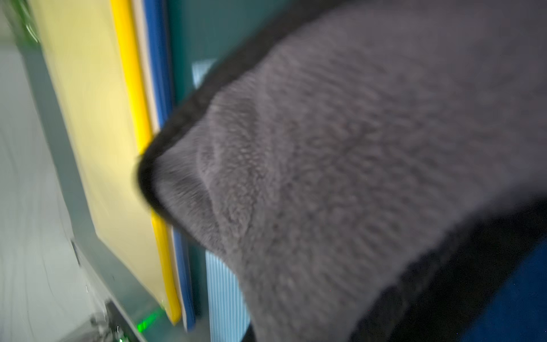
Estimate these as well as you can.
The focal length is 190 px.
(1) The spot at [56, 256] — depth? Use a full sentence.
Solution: The distance from the camera to the spot at [56, 256] is 50.7 centimetres.
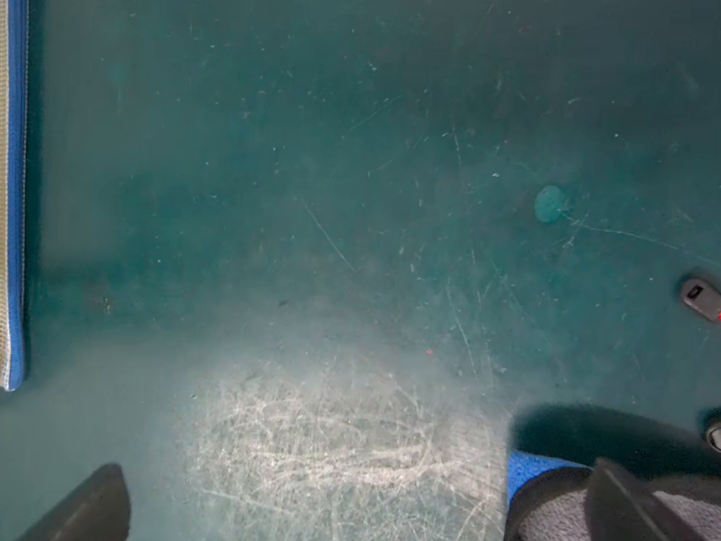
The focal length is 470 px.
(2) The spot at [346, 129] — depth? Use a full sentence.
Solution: The distance from the camera to the spot at [346, 129] is 23.2 centimetres.
